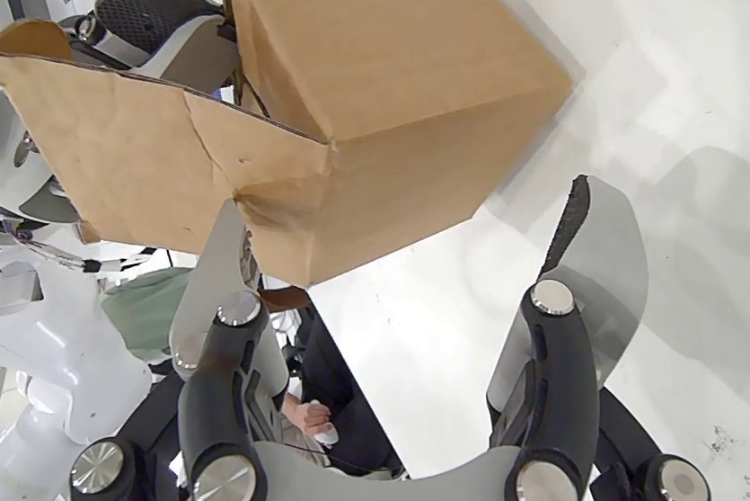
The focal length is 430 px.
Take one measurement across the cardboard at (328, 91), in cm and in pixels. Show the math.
Physical span ≈ 15.2 cm
Edges: (72, 199), (510, 15)
Span in the image = √((510 − 72)² + (199 − 15)²) = 475 px
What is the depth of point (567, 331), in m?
0.07
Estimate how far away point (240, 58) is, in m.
0.15
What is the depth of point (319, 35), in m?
0.12
